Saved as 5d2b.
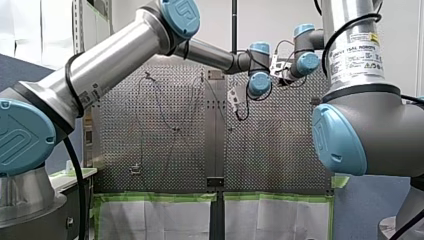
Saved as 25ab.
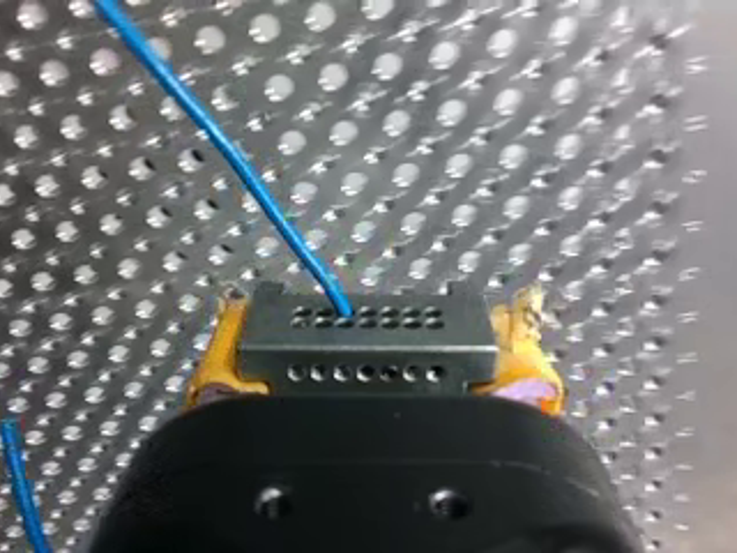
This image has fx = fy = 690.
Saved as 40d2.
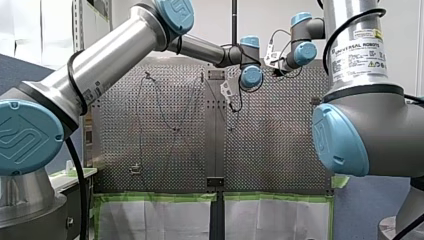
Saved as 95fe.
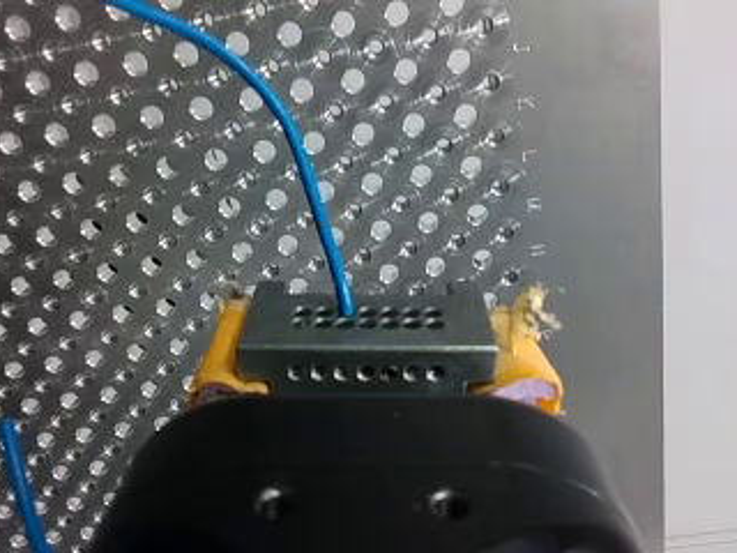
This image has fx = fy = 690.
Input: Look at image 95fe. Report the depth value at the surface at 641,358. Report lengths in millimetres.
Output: 308 mm.
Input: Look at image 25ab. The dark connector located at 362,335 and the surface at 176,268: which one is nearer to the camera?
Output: The dark connector located at 362,335 is the nearer one.
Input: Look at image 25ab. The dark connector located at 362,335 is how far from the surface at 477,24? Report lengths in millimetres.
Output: Close to 158 mm.
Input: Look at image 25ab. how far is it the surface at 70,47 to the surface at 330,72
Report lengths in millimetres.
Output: approx 94 mm
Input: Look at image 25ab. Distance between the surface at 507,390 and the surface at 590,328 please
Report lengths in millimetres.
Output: It comes to 186 mm.
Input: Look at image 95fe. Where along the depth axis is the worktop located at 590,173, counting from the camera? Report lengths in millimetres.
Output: Somewhere near 275 mm.
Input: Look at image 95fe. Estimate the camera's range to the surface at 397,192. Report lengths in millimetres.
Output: The camera is 281 mm from the surface at 397,192.
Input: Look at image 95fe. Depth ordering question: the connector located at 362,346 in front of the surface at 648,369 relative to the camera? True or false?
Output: True
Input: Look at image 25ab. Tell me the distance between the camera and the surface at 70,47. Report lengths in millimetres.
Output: Roughly 250 mm from the viewpoint.
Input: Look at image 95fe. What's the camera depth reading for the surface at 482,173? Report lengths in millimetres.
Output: Close to 277 mm.
